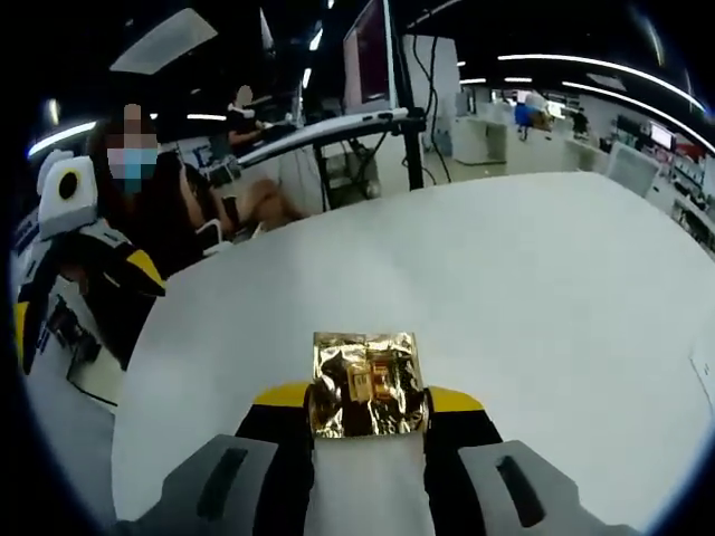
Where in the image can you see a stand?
(371, 56)

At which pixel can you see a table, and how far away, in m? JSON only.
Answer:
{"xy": [536, 290], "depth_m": 0.165}

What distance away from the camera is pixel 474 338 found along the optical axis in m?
0.145

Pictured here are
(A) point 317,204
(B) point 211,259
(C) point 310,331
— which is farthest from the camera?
(A) point 317,204

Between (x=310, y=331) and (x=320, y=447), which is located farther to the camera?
(x=310, y=331)

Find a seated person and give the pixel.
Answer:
(168, 190)

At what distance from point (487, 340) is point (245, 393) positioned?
6.79 inches

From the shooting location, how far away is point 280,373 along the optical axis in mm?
147

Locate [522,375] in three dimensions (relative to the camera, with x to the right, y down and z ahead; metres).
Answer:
(0.093, 0.061, 0.116)

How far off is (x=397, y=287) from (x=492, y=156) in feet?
11.445

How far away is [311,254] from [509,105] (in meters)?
2.936

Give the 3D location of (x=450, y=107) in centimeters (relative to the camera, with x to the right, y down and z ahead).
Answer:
(118.4, -256.6, 272.7)

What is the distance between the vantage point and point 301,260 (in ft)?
0.831

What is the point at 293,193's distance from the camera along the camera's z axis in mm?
1473

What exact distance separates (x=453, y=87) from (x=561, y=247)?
3.953 m

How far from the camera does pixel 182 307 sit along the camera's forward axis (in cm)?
22.6

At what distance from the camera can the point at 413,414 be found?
104 mm

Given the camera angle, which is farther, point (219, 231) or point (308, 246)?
point (219, 231)

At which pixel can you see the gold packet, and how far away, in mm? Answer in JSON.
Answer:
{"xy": [368, 383], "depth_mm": 116}

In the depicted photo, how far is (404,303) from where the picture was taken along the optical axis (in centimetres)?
18.1

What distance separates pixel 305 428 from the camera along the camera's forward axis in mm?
70
